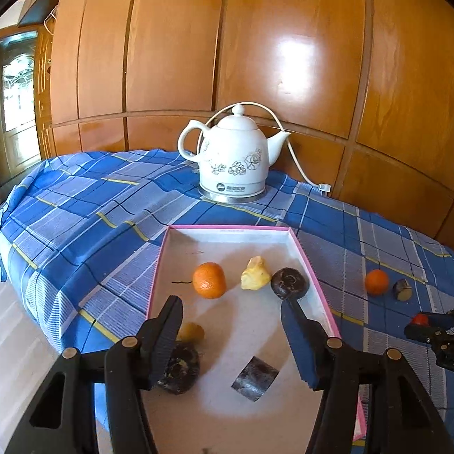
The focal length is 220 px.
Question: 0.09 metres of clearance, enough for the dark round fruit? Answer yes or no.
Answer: yes

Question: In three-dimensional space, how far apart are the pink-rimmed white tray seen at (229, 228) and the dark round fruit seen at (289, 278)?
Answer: approx 0.119 metres

